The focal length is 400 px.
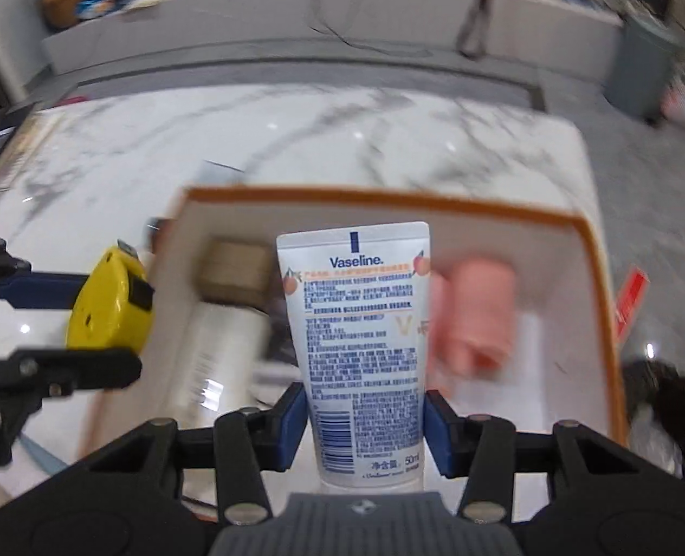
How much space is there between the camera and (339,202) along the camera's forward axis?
11.16 inches

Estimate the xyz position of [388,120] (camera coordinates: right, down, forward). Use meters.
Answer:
(0.058, -0.209, 0.510)

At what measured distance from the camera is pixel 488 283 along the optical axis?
0.293 metres

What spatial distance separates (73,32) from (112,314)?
265.4cm

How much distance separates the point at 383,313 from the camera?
5.09 inches

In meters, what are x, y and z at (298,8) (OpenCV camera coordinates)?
(-0.206, -1.168, 1.476)

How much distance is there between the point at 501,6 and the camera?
48.92 inches

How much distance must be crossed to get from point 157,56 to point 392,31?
1214 mm

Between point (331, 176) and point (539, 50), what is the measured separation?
1.451 meters

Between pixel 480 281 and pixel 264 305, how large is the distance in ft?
0.558

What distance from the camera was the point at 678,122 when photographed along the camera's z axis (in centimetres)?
114.8

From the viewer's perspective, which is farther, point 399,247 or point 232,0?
point 232,0

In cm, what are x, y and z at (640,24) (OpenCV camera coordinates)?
(102.1, -92.5, 92.6)

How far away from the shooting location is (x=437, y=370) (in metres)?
0.284

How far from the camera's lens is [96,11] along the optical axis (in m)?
1.608

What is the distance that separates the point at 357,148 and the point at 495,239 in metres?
0.254

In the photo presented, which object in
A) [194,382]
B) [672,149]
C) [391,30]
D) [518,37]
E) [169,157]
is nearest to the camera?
[194,382]

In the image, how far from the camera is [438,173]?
1.460 feet

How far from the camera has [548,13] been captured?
118.5 cm

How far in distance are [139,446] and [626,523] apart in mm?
95

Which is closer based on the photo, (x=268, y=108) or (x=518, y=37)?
(x=268, y=108)

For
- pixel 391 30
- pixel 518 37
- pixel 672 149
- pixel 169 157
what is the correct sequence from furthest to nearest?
pixel 391 30 → pixel 518 37 → pixel 672 149 → pixel 169 157

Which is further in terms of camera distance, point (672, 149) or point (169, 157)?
point (672, 149)
